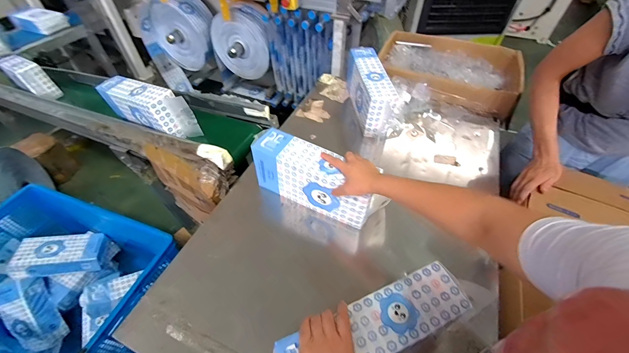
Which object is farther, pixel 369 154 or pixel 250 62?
pixel 250 62

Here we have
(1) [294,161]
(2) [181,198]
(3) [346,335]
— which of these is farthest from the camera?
(2) [181,198]

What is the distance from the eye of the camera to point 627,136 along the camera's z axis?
0.737 meters

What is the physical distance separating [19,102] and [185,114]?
3.592 feet

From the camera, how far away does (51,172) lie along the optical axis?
5.747 feet

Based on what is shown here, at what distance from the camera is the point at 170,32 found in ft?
6.186

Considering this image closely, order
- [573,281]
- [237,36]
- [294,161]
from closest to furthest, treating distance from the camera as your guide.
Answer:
[573,281] → [294,161] → [237,36]

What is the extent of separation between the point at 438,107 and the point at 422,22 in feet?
3.398

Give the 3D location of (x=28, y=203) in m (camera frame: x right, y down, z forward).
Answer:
(-1.365, 0.130, 1.303)

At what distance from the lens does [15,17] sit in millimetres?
1733

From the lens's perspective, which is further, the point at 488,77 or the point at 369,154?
the point at 488,77

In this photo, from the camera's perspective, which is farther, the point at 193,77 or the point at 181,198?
the point at 193,77

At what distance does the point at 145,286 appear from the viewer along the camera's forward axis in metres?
0.990

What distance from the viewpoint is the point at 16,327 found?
1.165 m

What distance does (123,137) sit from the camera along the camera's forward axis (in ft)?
3.200

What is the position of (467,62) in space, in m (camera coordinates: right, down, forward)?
(0.677, -0.503, 1.205)

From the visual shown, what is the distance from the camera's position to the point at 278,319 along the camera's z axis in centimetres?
56.6

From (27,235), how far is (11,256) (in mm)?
110

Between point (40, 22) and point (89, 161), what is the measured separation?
921mm

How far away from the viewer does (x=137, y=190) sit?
76.92 inches

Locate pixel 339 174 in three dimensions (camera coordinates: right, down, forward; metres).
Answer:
(0.057, -0.004, 0.631)

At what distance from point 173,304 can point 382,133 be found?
0.759 meters

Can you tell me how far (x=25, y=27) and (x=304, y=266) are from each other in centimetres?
252.2
